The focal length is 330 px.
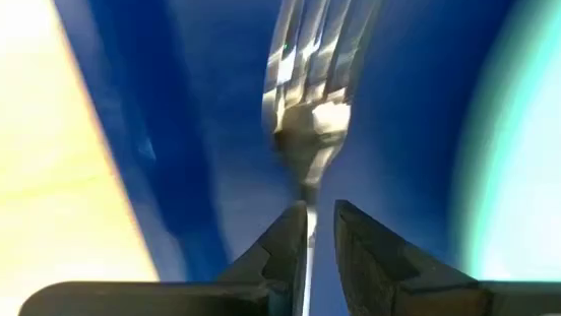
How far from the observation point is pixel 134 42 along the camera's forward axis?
0.087m

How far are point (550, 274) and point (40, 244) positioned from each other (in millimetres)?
214

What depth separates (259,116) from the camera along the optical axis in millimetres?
106

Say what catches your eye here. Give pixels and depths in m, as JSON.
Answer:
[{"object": "fork", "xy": [308, 63], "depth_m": 0.100}]

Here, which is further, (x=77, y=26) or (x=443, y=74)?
(x=443, y=74)

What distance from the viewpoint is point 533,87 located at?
111mm

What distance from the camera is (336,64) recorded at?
0.101m

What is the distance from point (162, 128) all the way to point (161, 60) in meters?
0.019

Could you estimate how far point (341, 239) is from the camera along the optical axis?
9.0cm

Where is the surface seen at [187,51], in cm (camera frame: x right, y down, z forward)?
(-2.7, -3.0, 9.4)

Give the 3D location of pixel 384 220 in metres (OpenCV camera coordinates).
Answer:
(0.042, 0.025, 0.132)

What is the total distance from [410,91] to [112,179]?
4.07 inches

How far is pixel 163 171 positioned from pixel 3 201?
54 mm

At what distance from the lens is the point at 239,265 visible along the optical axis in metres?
0.064

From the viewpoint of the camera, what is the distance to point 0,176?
102 millimetres

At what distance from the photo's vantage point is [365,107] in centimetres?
11.0

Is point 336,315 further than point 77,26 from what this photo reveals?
Yes

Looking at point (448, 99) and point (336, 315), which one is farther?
point (336, 315)
